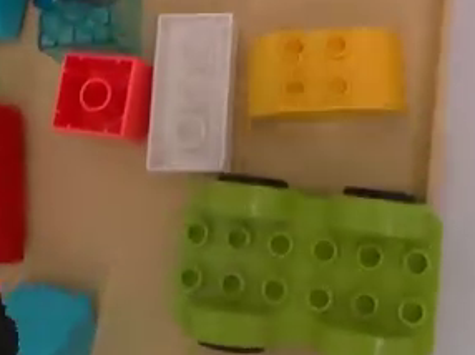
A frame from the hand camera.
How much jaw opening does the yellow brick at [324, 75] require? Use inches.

about 1.3 in

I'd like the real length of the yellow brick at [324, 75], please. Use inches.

about 2.4 in

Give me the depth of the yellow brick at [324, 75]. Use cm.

about 24.4 cm

